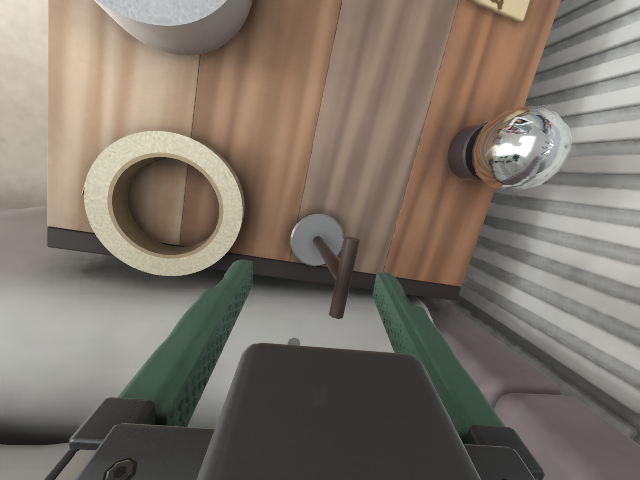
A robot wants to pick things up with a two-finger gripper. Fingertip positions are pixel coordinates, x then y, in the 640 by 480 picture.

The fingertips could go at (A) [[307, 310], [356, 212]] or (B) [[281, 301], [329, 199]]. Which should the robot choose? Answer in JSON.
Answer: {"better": "A", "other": "slips"}

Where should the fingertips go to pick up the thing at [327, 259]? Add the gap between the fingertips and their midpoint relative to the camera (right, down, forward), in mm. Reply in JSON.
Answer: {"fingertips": [[289, 285], [377, 242]], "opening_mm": 71, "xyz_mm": [10, 17, 200]}

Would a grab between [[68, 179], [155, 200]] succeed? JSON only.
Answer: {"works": true}

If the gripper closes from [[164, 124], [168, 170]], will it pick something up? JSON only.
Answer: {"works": true}

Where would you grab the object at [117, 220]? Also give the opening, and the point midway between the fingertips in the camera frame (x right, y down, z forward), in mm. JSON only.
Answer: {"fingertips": [[129, 123], [159, 176]], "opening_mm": 43, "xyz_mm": [-138, -70, 220]}

